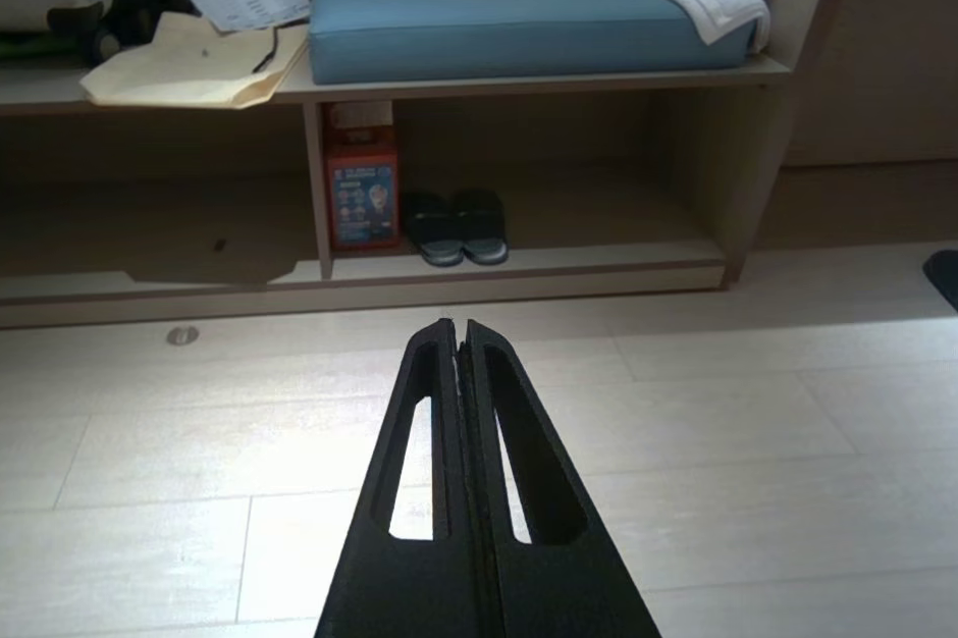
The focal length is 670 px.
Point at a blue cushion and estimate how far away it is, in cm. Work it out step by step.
Position in the image: (385, 39)
Edge pixels: (310, 40), (748, 40)
Apparent span = 748 - 310 = 438 px
Physical span ~ 70.2 cm
Distance = focal length * physical span / apparent span = 670 * 70.2 / 438 = 107.4 cm
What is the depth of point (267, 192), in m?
1.526
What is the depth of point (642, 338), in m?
1.239
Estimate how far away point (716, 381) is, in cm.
114.8
